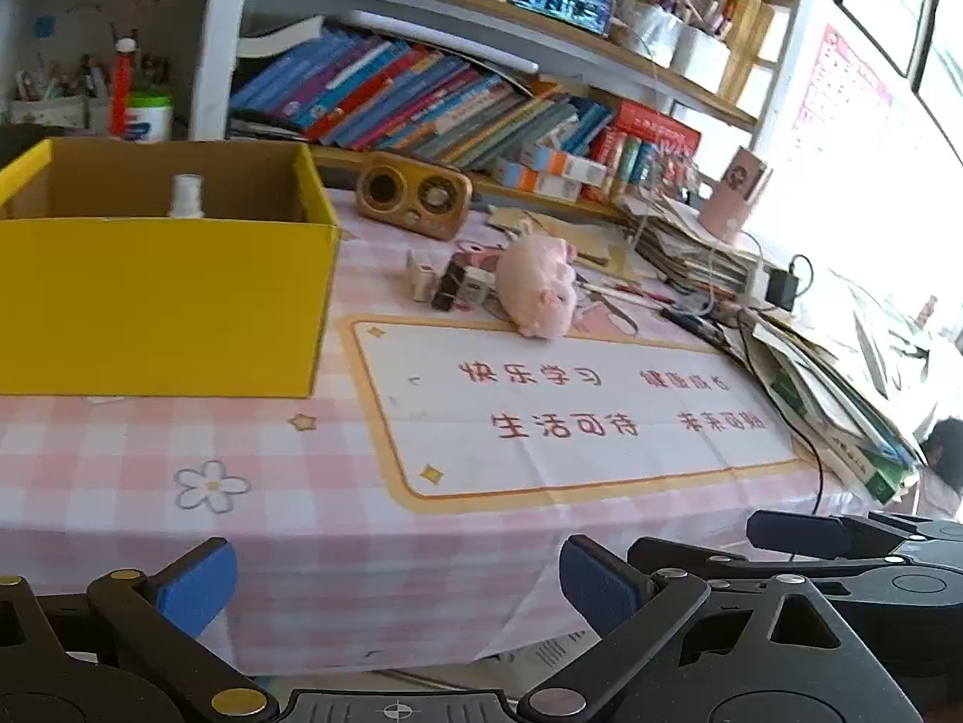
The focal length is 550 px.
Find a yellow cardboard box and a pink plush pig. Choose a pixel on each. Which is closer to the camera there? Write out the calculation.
Yellow cardboard box: pixel (137, 303), depth ≈ 27.5 cm
Pink plush pig: pixel (537, 288), depth ≈ 47.2 cm
Comparison: 27.5 < 47.2
Closer: yellow cardboard box
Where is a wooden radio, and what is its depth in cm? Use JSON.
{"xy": [414, 194], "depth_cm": 61.7}
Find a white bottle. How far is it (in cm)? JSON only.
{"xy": [186, 197], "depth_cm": 30.3}
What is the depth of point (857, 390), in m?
0.510
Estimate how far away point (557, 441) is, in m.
0.379
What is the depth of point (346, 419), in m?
0.346
